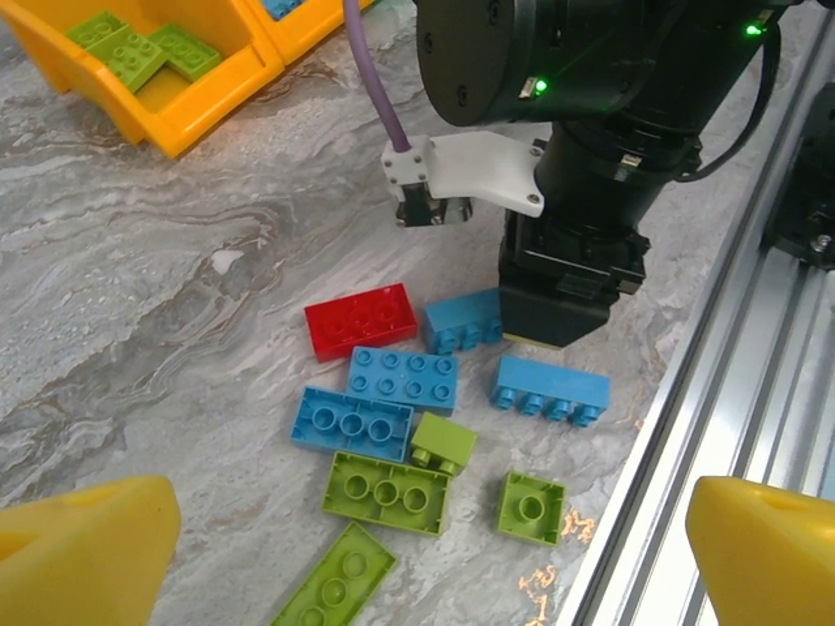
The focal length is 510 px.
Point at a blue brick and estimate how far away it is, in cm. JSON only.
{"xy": [334, 420], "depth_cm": 28.5}
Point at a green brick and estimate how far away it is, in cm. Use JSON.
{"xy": [369, 489], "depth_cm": 27.3}
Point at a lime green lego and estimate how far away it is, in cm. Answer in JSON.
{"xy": [441, 444], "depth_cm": 27.1}
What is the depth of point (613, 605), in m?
0.270
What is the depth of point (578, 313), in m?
0.261
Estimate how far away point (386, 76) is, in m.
0.442
